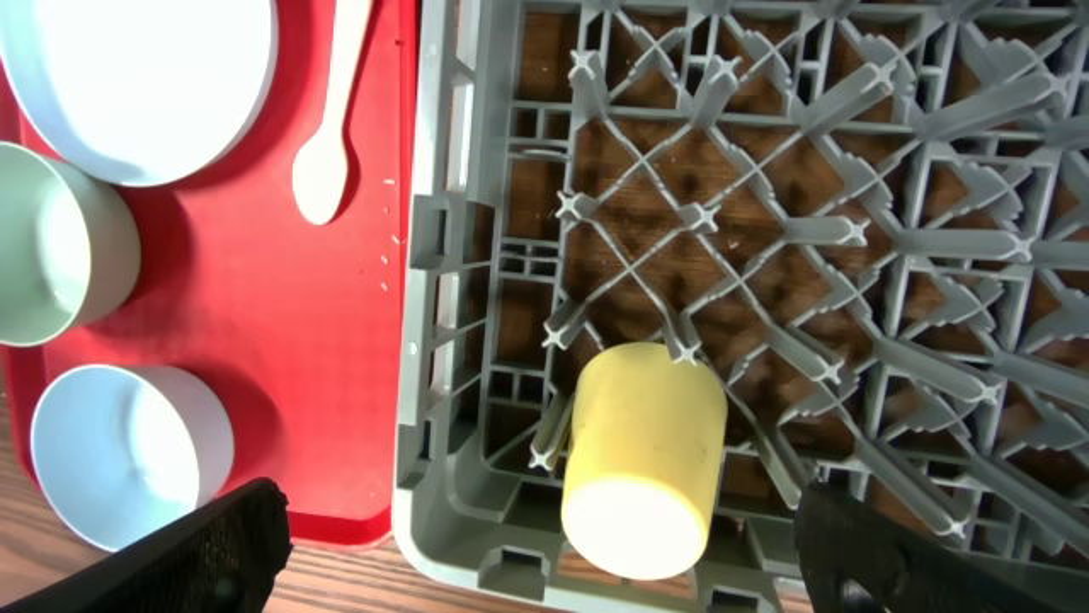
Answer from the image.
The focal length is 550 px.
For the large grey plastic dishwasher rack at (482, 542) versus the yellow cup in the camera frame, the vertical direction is down.
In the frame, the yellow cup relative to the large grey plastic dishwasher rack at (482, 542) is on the right.
